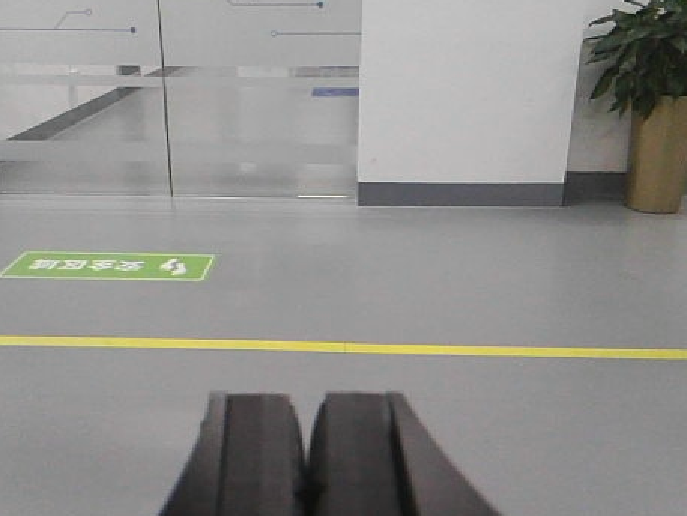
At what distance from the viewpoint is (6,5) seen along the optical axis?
3313 millimetres

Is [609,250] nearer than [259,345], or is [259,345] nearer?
[259,345]

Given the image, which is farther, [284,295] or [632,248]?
[632,248]

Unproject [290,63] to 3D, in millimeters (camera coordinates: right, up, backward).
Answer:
(-239, 888, -3380)

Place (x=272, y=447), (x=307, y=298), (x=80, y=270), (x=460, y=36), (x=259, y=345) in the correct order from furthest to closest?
(x=460, y=36) → (x=80, y=270) → (x=307, y=298) → (x=259, y=345) → (x=272, y=447)

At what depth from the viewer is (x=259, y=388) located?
1.842m

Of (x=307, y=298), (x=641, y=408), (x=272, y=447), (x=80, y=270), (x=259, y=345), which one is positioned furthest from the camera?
(x=80, y=270)

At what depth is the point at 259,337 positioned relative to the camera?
7.246ft

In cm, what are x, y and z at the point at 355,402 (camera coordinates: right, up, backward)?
(0.2, -2.8, -14.3)

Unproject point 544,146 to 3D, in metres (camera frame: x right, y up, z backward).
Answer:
(0.922, 0.511, -3.456)

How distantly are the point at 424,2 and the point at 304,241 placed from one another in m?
1.191

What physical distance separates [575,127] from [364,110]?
39.97 inches

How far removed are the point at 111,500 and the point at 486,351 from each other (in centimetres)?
111.5

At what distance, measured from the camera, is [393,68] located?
10.983ft

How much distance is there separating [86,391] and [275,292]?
793 mm

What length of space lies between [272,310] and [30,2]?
2.004 metres

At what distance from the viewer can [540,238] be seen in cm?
309.8

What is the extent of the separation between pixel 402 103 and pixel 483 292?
3.917 feet

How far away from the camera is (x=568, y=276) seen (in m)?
2.714

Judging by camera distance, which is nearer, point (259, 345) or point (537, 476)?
point (537, 476)

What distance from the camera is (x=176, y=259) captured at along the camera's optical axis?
280.6cm

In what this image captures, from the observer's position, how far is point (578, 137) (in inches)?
141.93

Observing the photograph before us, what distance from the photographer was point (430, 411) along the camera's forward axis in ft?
6.027
